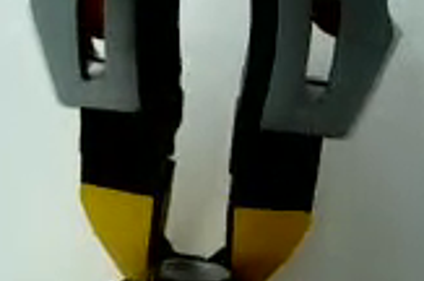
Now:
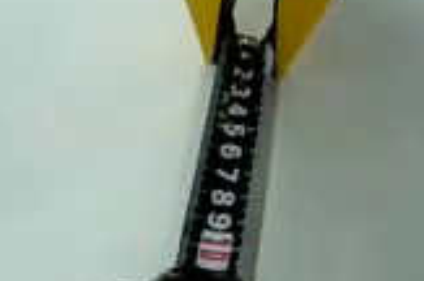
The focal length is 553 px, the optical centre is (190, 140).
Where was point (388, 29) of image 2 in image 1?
hidden
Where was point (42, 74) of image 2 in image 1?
[11, 72]
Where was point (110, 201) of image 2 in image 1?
hidden
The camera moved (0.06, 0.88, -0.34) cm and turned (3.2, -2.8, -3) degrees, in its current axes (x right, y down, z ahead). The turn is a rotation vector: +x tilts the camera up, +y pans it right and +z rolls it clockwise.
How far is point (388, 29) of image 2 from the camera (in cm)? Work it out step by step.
Match in image 1: hidden, so can't triangulate
Depth ~ 27.0 cm
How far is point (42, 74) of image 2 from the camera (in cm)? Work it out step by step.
Match in image 1: (11, 72)
Lens distortion: too large to triangulate
Depth ~ 23.4 cm
